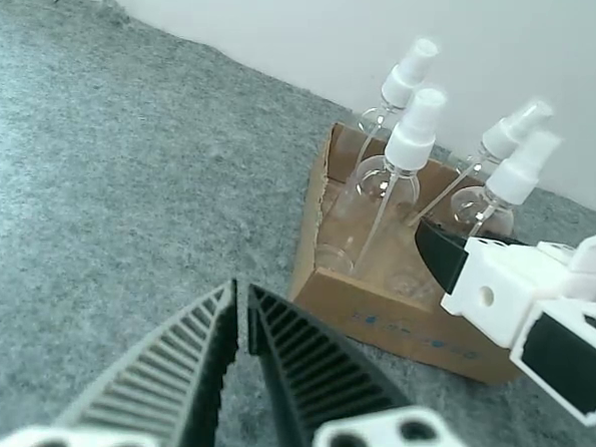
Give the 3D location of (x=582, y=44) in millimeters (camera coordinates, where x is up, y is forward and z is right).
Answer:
(173, 445, 276)

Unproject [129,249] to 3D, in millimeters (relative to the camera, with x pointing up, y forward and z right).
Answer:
(-17, 291, -109)

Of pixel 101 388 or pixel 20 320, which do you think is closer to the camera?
pixel 101 388

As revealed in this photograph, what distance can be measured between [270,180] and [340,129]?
0.071 metres

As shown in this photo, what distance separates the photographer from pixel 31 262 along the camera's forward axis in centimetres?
26.3

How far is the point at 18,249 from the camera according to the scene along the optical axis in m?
0.266

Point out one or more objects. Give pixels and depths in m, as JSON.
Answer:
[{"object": "brown open-topped cardboard box", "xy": [390, 310], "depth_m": 0.271}]

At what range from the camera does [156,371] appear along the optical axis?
93 mm

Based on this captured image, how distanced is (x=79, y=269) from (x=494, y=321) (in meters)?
0.230

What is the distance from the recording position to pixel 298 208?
366 millimetres

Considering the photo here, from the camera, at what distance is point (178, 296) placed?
0.281 meters

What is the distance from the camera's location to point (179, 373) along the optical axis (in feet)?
0.303

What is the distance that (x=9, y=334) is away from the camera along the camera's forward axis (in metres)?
0.236

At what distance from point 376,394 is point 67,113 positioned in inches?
13.48

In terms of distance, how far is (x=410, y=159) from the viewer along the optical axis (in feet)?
0.846

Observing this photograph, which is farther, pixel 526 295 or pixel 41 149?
pixel 41 149

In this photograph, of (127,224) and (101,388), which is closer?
(101,388)
